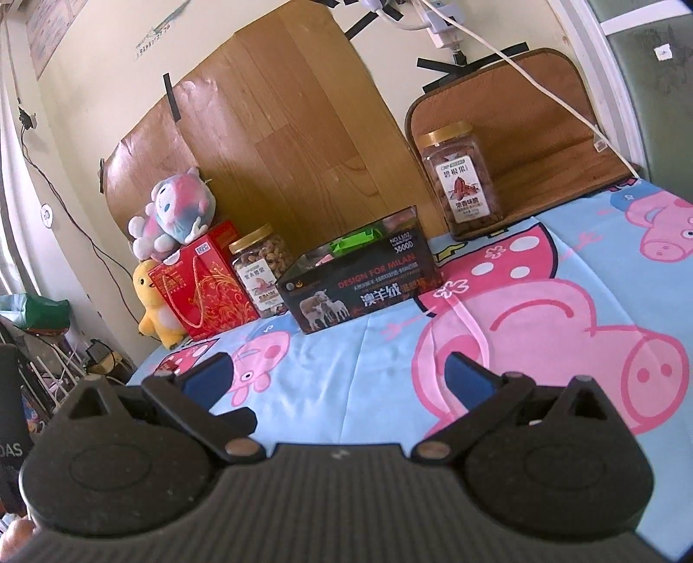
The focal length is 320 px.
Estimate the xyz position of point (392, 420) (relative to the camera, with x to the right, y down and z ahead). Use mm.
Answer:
(42, 112, 236)

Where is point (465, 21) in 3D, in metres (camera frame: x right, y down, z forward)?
(0.228, -0.464, 0.408)

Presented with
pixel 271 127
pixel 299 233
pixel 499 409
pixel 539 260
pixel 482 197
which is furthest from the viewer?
pixel 299 233

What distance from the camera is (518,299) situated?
27.5cm

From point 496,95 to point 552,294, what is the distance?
1.313ft

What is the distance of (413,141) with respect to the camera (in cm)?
53.6

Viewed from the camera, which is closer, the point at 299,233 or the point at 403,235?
the point at 403,235

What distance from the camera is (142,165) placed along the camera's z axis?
0.669 m

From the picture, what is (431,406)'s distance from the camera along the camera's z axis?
227 millimetres

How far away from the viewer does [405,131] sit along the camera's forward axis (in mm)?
531

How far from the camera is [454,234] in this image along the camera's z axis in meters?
0.495

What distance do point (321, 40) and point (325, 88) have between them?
10.1 cm

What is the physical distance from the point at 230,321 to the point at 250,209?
0.245 meters

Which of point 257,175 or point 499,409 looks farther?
point 257,175

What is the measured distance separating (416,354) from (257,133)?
529 mm

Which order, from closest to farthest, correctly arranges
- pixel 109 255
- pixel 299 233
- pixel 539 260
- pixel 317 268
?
pixel 539 260 < pixel 317 268 < pixel 299 233 < pixel 109 255

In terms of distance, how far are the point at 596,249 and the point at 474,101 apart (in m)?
0.350

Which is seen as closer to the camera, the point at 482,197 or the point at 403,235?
the point at 403,235

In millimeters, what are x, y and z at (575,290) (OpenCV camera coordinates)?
(216, 11, 236)

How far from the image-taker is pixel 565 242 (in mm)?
306

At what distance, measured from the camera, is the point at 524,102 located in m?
0.442

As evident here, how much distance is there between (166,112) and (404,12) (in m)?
0.558

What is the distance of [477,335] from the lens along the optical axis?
267mm
